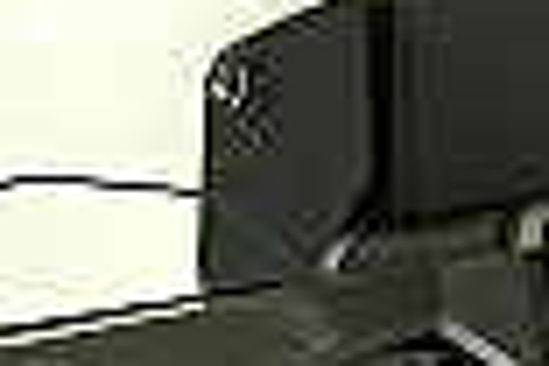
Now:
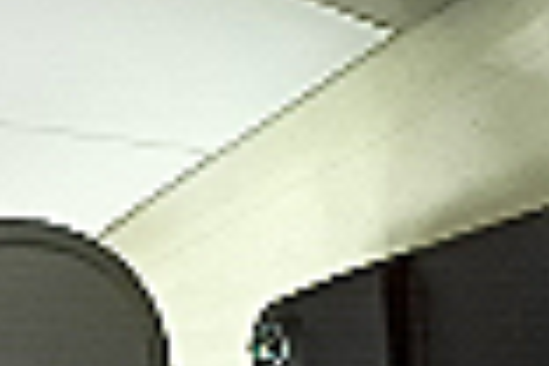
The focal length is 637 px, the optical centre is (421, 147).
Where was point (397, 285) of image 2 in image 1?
[381, 16]
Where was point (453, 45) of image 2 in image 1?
out of view
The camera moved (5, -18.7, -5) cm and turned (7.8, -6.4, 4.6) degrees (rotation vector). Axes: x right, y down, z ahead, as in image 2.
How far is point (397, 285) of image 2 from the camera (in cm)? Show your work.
Same point in image 1: (381, 16)
Lens distortion: small
Without the rotation = (381, 16) rotated by (-7.8, 6.4, -4.6) degrees = (446, 105)
Shift in y = 105 − 285 = -180 px
Pixels from centre = 105 − 147 = -42 px
Depth = (focal length × move down − pixels from centre × move ahead) ÷ shift = (637 × (-18.7) − (-42) × (-5)) ÷ (-180) = (-11911.9 − 210) ÷ (-180) = -12121.9 ÷ (-180) = 67.3 cm
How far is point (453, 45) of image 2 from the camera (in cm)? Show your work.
Same point in image 1: out of view, so can't triangulate
Depth ≈ 97.0 cm
